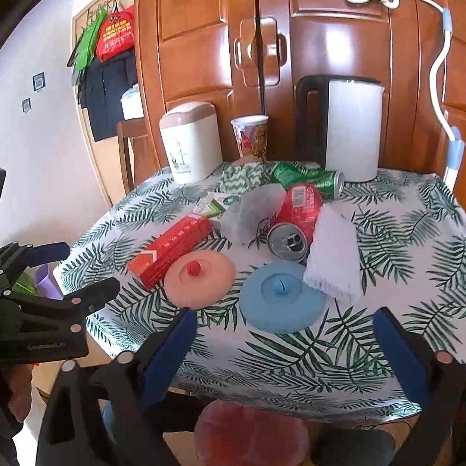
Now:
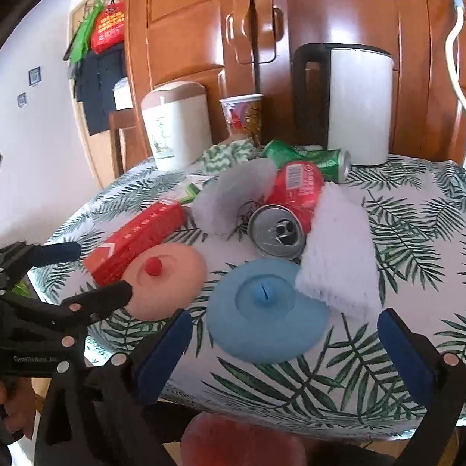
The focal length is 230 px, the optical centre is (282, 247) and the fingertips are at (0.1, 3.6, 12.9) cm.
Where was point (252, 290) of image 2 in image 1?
[273, 284]
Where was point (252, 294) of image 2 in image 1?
[272, 287]
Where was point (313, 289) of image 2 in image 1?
[315, 282]
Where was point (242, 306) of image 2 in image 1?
[265, 295]
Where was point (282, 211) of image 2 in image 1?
[291, 227]
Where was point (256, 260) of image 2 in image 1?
[273, 263]
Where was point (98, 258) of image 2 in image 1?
[142, 263]
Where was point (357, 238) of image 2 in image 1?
[346, 246]
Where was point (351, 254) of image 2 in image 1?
[341, 258]
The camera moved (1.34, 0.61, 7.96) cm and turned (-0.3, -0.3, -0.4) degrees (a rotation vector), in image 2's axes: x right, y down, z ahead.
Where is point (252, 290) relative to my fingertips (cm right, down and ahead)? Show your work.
In image 1: (273, 284)
Lens distortion: small
Corrected for the turn = (273, 284) rotated by (0.3, 0.3, 0.4) degrees = (274, 283)
Shift in x = 274 - 252 = 22 px
Pixels from centre = 274 - 282 = -8 px
Depth = (focal length * move right - pixels from centre * move ahead) / shift = (230 * 1.34 - (-8) * 7.96) / 22 = (308.2 - (-63.68)) / 22 = 371.88 / 22 = 16.9 cm
Right of the camera = (x - centre x) * depth / focal length = (252 - 282) * 16.9 / 230 = -2.2 cm
Down from the camera = (y - centre y) * depth / focal length = (290 - 247) * 16.9 / 230 = 3.2 cm
Offset = (right, down, depth) - fingertips = (-2.2, 3.2, 16.9) - (0.1, 3.6, 12.9) = (-2.3, -0.4, 4.0) cm
Between the fingers? no
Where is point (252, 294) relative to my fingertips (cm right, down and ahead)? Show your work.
In image 1: (272, 287)
Lens distortion: small
Corrected for the turn = (272, 287) rotated by (0.3, 0.3, 0.4) degrees = (273, 286)
Shift in x = 273 - 252 = 21 px
Pixels from centre = 273 - 282 = -9 px
Depth = (focal length * move right - pixels from centre * move ahead) / shift = (230 * 1.34 - (-9) * 7.96) / 21 = (308.2 - (-71.64)) / 21 = 379.84 / 21 = 18.1 cm
Right of the camera = (x - centre x) * depth / focal length = (252 - 282) * 18.1 / 230 = -2.4 cm
Down from the camera = (y - centre y) * depth / focal length = (294 - 247) * 18.1 / 230 = 3.7 cm
Offset = (right, down, depth) - fingertips = (-2.4, 3.7, 18.1) - (0.1, 3.6, 12.9) = (-2.5, 0.1, 5.2) cm
Between the fingers? no
